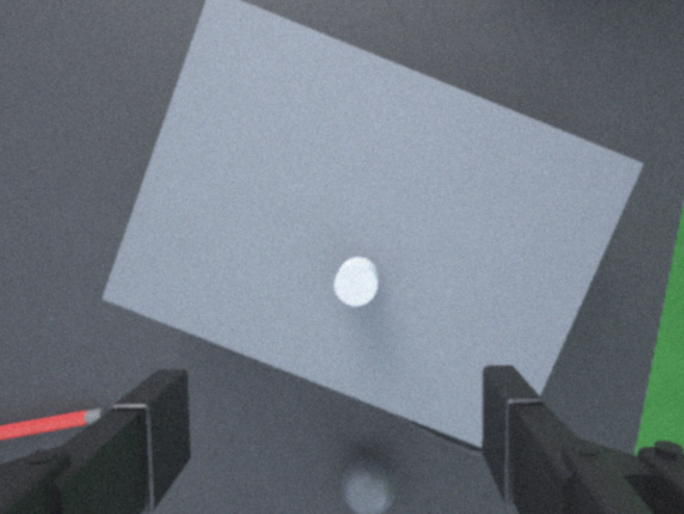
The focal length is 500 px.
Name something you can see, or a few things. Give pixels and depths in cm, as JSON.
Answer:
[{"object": "cap", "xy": [357, 281], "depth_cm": 24.4}, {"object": "ball", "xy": [370, 485], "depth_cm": 34.8}, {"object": "box", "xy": [381, 186], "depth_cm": 26.2}]

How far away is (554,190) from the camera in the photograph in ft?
0.834

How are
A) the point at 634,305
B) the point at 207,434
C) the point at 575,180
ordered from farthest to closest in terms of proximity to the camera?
the point at 207,434 → the point at 634,305 → the point at 575,180

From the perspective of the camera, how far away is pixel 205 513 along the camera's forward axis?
0.402m

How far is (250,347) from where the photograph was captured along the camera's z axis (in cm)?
28.0

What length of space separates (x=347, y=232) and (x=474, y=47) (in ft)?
0.579

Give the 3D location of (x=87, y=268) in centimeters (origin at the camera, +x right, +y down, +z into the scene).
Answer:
(-18.7, 0.8, 38.5)

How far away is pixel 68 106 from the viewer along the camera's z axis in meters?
0.371

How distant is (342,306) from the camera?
10.72 inches

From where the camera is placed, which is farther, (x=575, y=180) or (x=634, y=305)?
(x=634, y=305)

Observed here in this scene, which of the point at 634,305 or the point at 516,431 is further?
the point at 634,305

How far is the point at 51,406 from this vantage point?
15.82 inches

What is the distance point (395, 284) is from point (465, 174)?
0.226 feet

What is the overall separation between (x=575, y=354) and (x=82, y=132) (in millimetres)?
394

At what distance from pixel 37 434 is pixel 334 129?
33.7 cm

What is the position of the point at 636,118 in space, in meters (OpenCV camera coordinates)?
(0.208, -0.097, 0.336)

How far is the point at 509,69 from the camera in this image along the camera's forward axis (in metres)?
0.340

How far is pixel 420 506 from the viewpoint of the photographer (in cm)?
38.6
